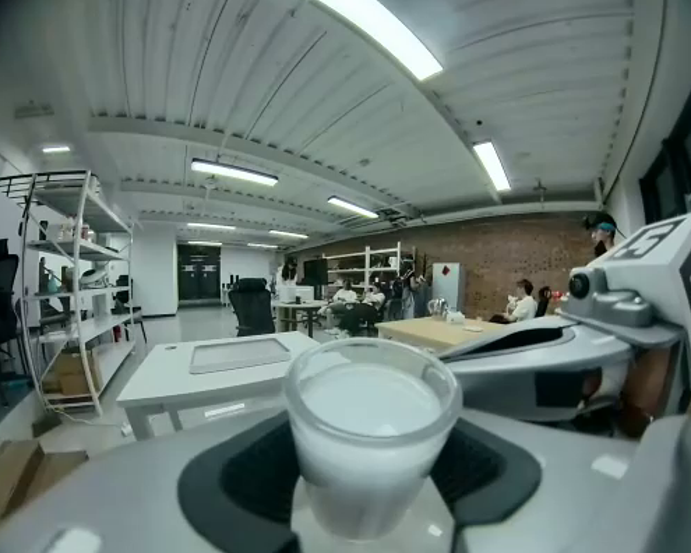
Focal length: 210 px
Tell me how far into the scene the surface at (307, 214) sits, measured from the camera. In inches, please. Roughly 182.5 inches
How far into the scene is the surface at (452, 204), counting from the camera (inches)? Roughly 143.5 inches
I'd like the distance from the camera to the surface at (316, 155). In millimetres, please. Roughly 2595 millimetres
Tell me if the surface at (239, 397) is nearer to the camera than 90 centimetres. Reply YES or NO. YES
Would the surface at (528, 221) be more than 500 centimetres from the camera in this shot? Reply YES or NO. NO
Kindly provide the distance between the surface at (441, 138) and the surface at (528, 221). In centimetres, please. Roughly 215.1 centimetres
